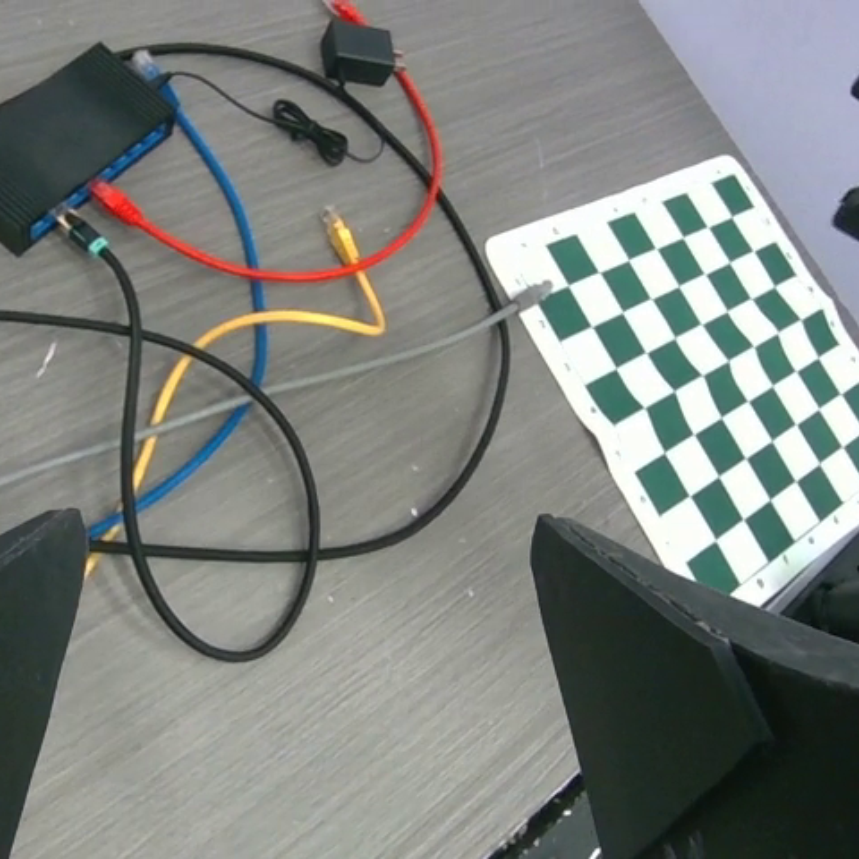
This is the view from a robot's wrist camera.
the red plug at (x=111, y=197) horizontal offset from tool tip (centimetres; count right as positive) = -12
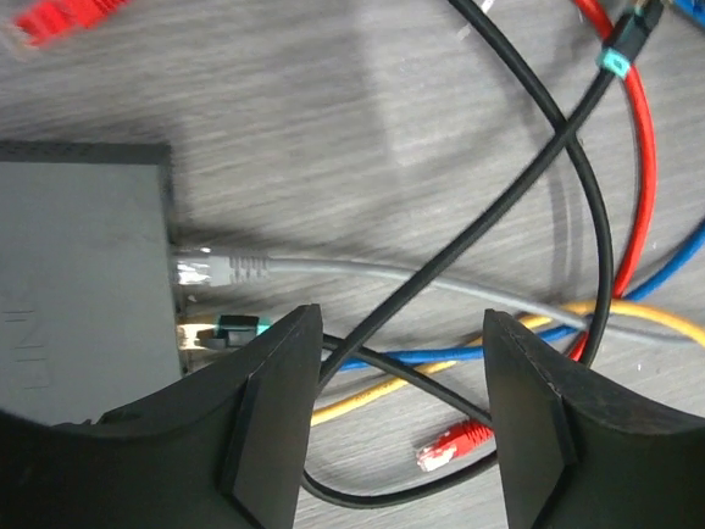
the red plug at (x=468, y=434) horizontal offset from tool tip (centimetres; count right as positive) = +3
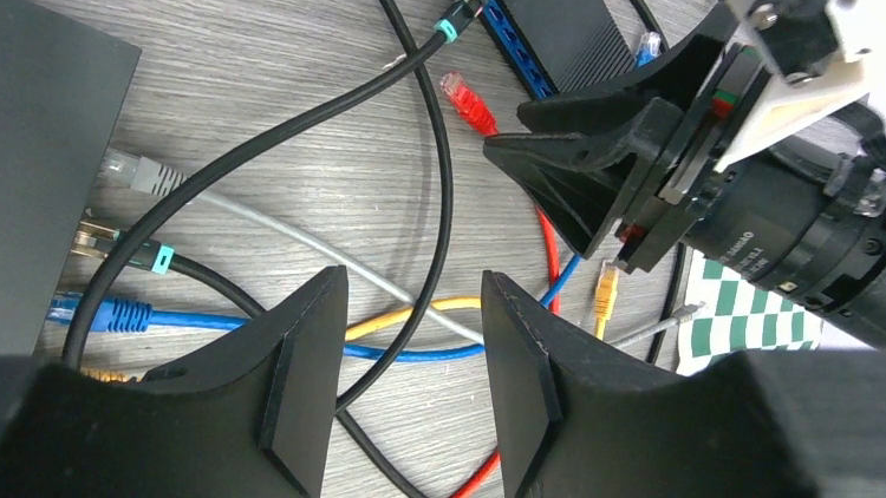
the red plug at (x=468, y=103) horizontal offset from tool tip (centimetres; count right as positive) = +3
